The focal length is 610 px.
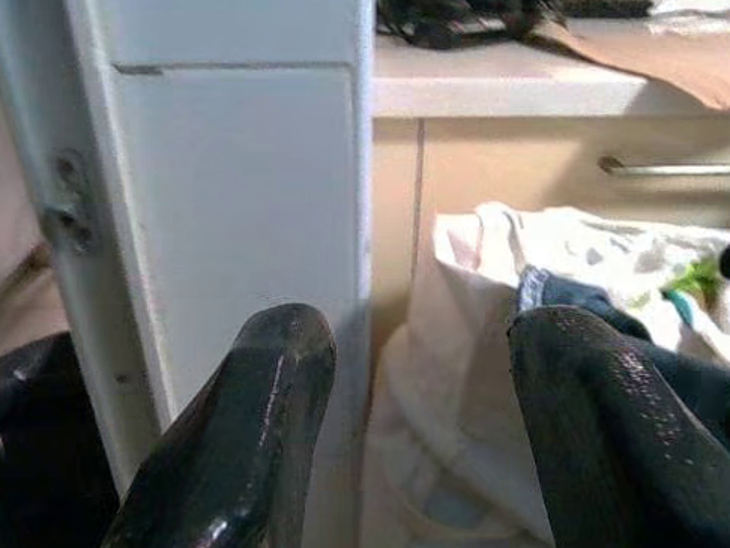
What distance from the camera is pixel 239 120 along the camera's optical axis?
327 millimetres

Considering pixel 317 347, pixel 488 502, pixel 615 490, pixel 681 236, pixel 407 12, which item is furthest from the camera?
pixel 407 12

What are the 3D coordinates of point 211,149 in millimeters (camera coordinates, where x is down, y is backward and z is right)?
(-68, -334, -84)

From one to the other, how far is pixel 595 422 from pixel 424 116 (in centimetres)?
54.3

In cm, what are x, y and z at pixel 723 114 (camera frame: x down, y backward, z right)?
(-16.1, -61.0, 36.2)

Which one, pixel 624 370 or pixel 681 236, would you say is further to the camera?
pixel 681 236

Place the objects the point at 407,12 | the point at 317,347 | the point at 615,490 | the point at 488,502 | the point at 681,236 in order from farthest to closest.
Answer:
the point at 407,12 > the point at 681,236 > the point at 488,502 > the point at 317,347 > the point at 615,490

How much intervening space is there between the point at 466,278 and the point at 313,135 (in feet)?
0.380

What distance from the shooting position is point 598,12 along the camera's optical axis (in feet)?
3.137

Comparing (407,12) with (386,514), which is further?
(407,12)

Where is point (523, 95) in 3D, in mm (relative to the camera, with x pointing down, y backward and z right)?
(-171, -583, 152)

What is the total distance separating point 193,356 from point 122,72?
0.191 metres

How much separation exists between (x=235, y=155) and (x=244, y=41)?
0.062 metres

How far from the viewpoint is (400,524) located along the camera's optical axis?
37.5 cm

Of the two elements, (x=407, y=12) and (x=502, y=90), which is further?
(x=407, y=12)

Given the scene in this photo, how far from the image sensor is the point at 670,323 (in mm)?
460

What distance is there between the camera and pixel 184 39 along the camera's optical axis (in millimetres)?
302

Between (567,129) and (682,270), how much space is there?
0.620 feet

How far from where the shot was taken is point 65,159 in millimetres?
324

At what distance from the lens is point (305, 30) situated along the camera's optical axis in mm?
306

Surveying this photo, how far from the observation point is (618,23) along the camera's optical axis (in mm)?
897

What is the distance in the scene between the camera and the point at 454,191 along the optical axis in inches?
24.93

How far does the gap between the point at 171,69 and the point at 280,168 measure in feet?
0.249
